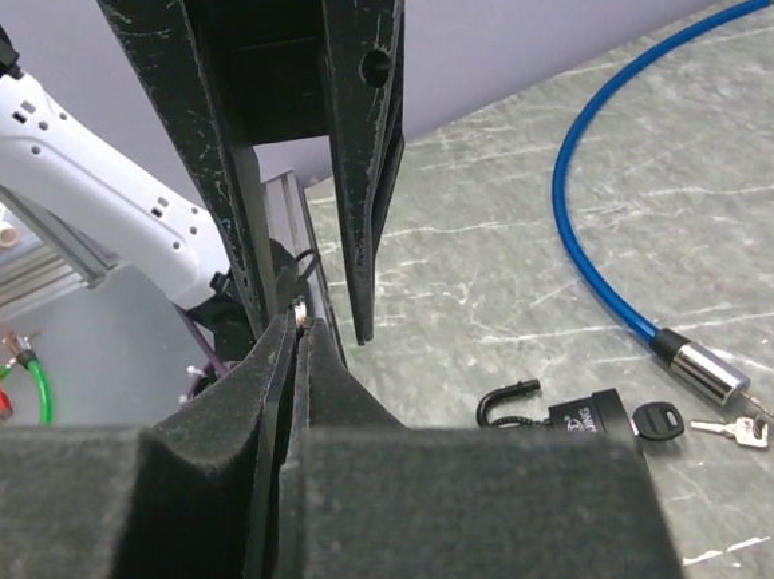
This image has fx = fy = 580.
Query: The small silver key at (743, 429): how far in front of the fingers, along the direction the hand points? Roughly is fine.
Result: 0.07 meters
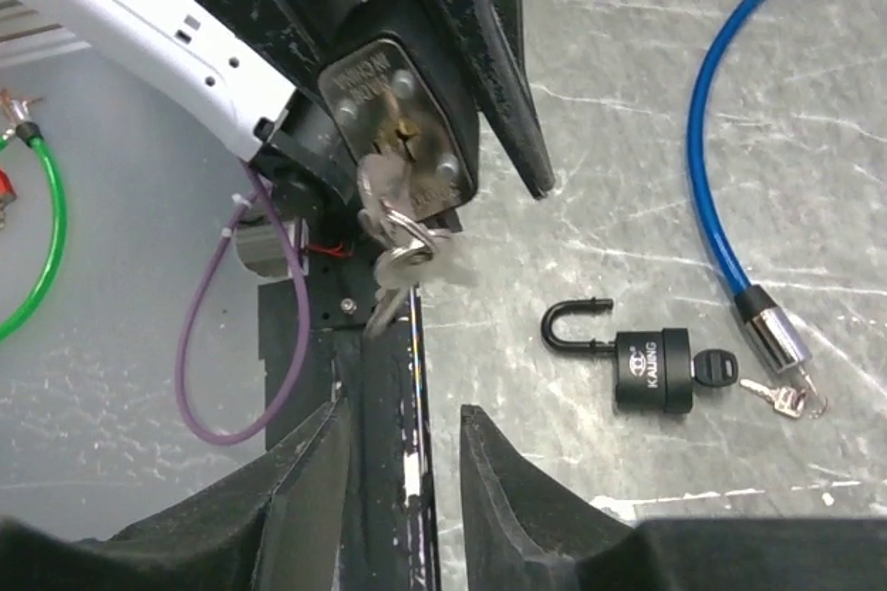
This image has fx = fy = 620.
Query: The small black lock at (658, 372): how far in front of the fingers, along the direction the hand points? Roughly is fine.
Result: 0.17 meters
